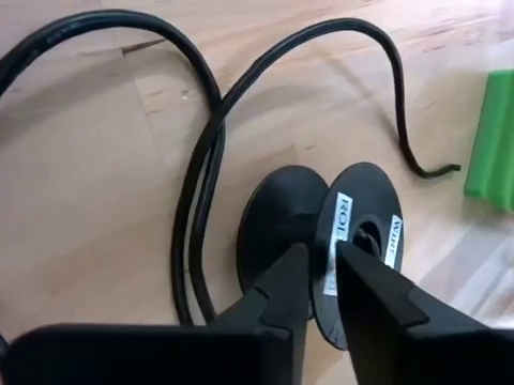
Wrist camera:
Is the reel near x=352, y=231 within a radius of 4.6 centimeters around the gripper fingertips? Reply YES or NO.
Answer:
YES
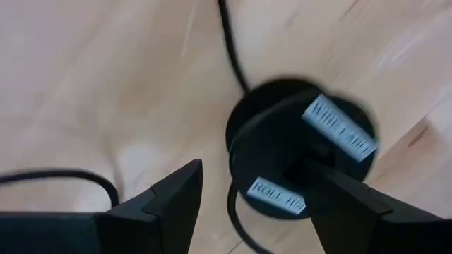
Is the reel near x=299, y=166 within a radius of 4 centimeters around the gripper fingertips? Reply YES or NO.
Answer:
YES
